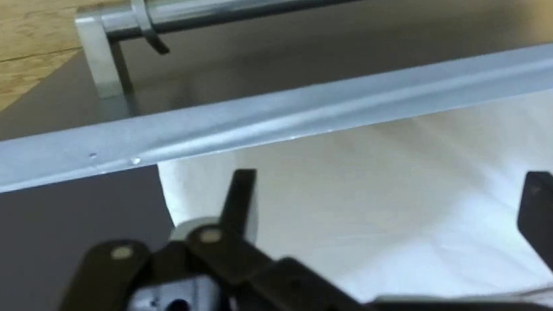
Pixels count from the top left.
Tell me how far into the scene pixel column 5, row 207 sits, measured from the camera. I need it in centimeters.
roughly 70.0 centimetres

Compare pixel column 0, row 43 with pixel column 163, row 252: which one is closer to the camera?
pixel column 163, row 252

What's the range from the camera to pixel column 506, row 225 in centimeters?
roughly 46.1 centimetres

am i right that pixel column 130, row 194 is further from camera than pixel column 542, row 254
yes

